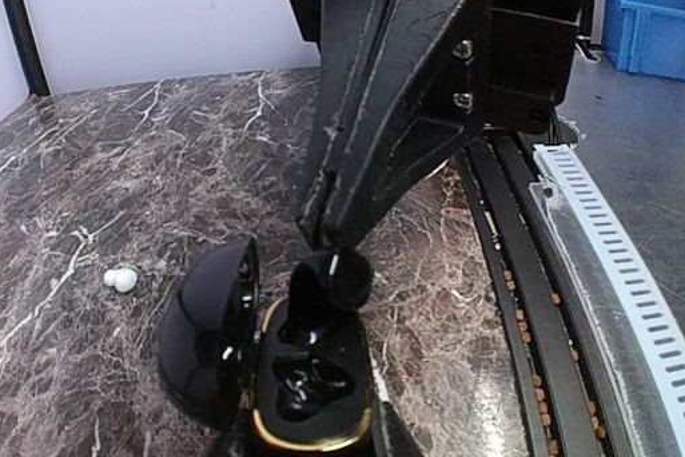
By how much should the gripper move forward to bring its tips level with the white earbud located at (123, 278), in m?
Answer: around 0.20 metres
What direction, left or right, puts the gripper in line with the white earbud located at (123, 278)?
Answer: left
